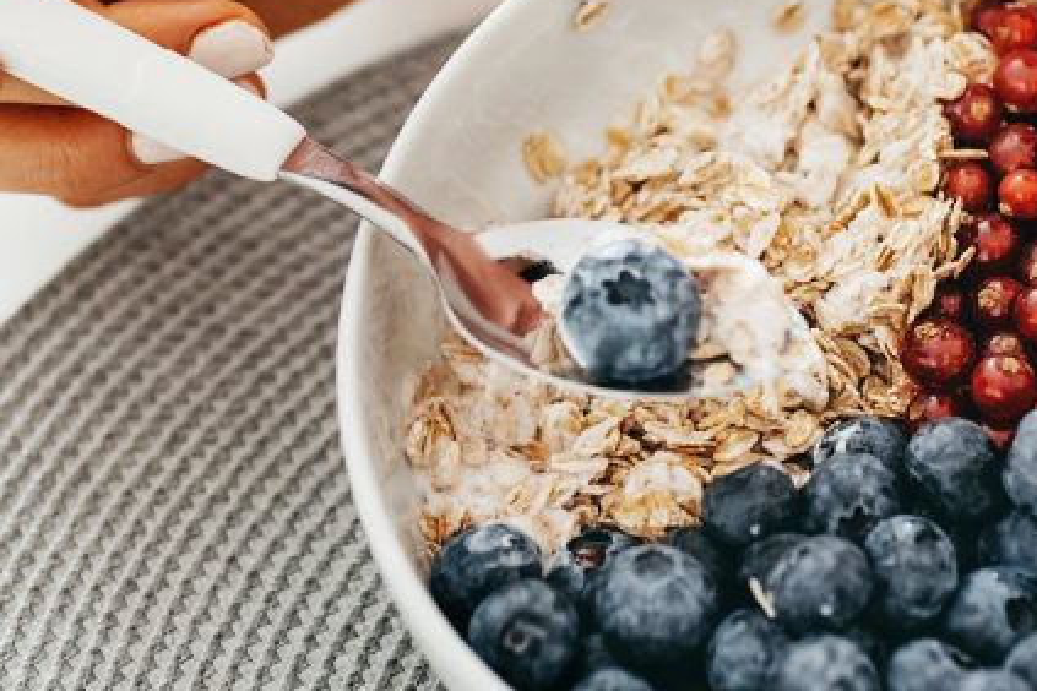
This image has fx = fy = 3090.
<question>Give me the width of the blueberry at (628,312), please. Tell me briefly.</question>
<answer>roughly 16 millimetres</answer>
